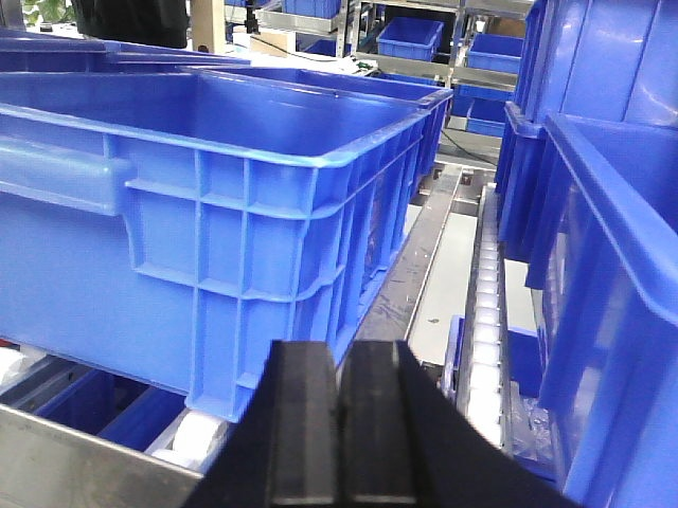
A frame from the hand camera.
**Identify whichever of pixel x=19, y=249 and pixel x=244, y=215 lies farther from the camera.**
Pixel x=19, y=249.

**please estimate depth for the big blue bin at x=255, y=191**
~24.7 cm.

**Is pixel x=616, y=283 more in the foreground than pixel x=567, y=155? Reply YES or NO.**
YES.

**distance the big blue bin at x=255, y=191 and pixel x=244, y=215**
~1.3 cm.

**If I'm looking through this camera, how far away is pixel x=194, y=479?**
~26.0 cm.

